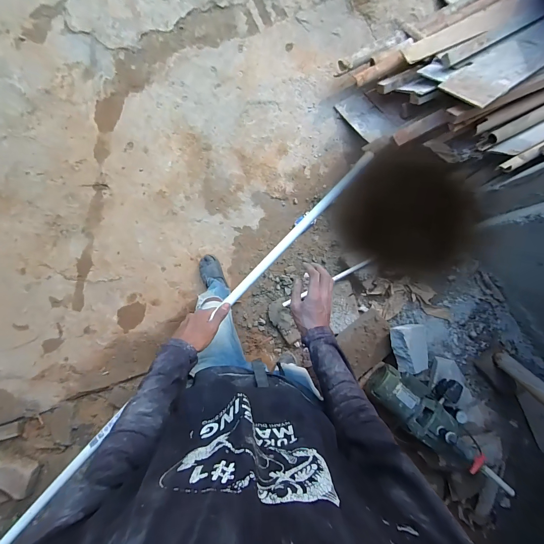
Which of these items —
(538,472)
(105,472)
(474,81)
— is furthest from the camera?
(538,472)

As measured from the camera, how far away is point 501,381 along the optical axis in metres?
1.402

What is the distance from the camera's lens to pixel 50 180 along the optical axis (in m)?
1.456

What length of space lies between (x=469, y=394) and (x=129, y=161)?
192.6 cm

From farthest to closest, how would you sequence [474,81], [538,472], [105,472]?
[538,472]
[474,81]
[105,472]

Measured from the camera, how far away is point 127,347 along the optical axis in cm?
146.0

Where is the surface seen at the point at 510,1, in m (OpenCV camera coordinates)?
(1.045, -1.181, 1.316)

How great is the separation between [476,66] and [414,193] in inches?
20.99

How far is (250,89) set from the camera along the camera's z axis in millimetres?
1486

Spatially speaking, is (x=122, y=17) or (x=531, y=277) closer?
(x=531, y=277)

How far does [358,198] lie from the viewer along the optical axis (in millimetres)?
1465

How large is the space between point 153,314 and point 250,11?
5.146ft

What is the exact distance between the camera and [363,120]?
1.469 meters

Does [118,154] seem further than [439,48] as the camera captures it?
Yes

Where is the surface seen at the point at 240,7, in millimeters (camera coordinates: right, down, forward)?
(-156, -1309, 1492)

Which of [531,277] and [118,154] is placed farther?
[118,154]

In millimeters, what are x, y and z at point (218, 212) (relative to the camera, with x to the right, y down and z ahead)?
(-266, -295, 1487)

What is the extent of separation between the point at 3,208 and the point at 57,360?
77.0 centimetres

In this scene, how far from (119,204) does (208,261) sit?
0.521 meters

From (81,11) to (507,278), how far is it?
2345 mm

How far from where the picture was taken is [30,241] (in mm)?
1452

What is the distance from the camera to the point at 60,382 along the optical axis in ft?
4.762

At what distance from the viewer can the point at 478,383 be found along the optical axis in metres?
1.423
